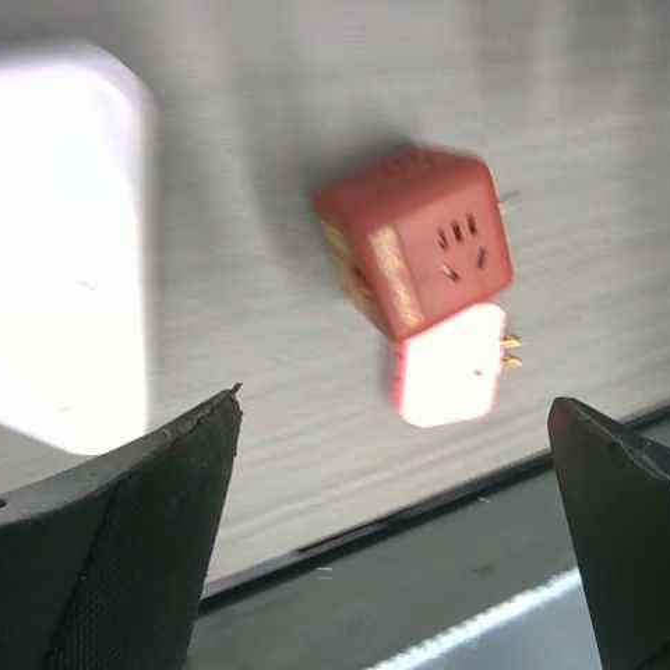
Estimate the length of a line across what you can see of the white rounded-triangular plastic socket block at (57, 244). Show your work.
Actual size ≈ 12.7 cm
Edge pixels: (57, 48), (57, 447)
Size in the image = 447 - 48 = 399 px
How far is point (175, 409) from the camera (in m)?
0.237
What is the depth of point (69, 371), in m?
0.179
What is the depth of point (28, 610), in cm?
6.4
